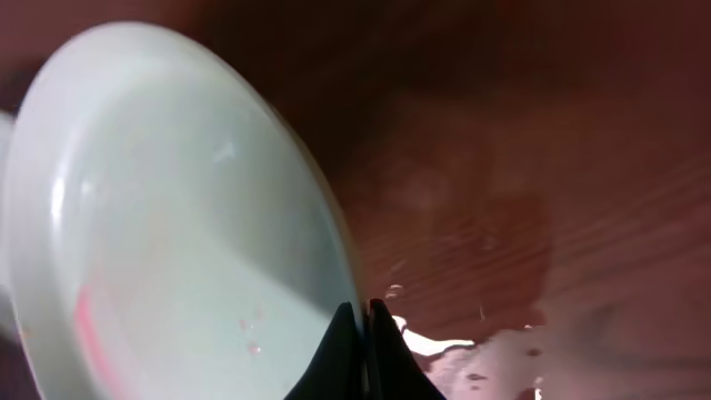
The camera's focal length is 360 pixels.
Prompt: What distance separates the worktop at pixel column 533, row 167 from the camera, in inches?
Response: 8.0 in

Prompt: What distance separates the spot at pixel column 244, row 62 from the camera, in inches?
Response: 9.3 in

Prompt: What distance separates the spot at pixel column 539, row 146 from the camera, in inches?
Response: 7.9 in

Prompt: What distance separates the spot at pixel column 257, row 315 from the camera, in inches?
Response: 4.3 in

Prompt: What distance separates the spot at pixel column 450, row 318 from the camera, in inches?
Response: 8.9 in

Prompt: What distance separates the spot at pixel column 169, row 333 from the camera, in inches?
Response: 4.9 in

